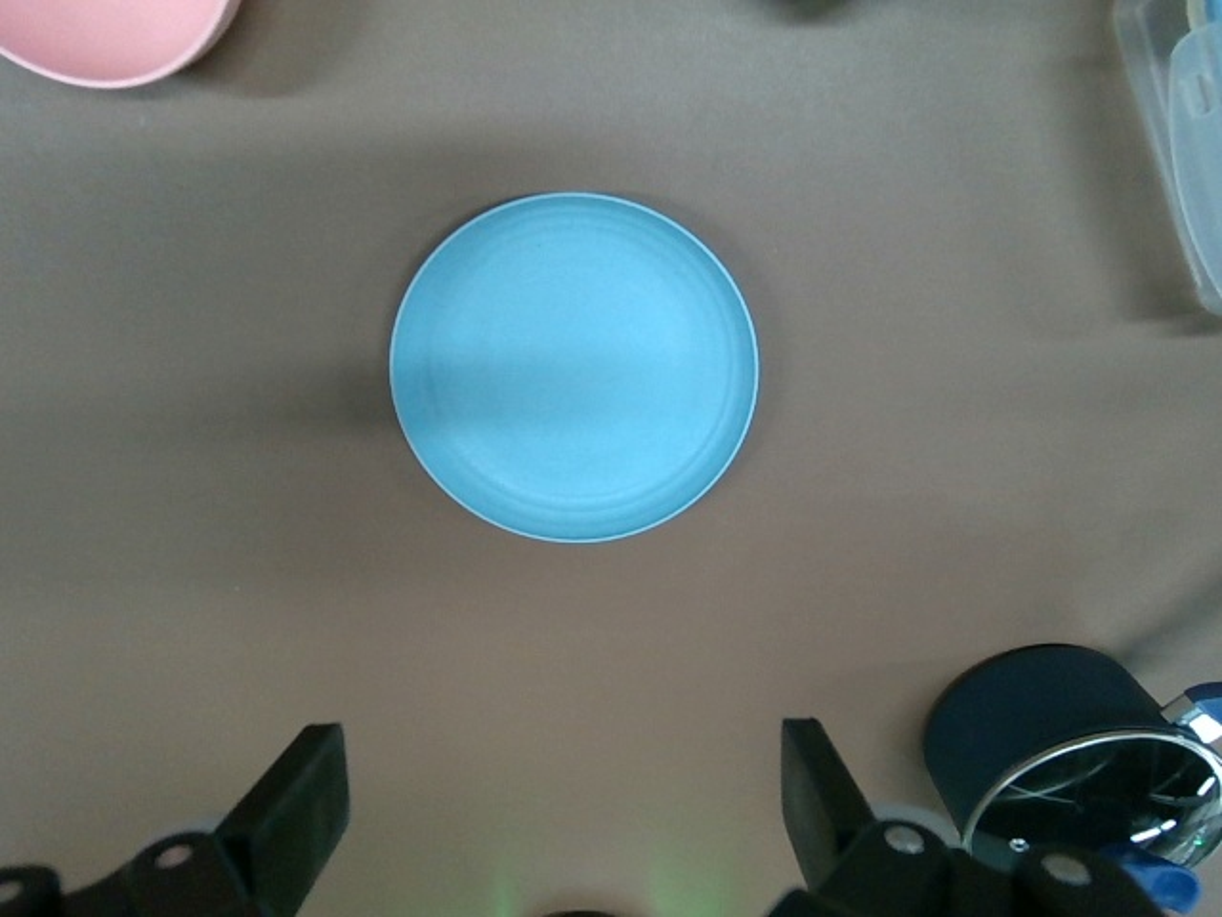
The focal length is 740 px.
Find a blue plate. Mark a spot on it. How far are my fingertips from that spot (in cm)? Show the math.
Where the fingertips would meet: pixel (567, 730), depth ≈ 16.4 cm
Blue plate: pixel (575, 362), depth ≈ 41.6 cm
Forward = object depth − fingertip depth = 41.6 − 16.4 = 25.2 cm
Right of the fingertips ≈ -1.2 cm
Down from the fingertips ≈ -11.6 cm
Total distance = √(forward² + right² + down²) = √(25.2² + (-1.2)² + (-11.6)²) = 27.8 cm
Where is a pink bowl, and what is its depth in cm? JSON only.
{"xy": [86, 42], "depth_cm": 32.7}
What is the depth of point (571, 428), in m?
0.433
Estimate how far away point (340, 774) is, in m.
0.146
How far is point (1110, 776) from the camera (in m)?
0.446
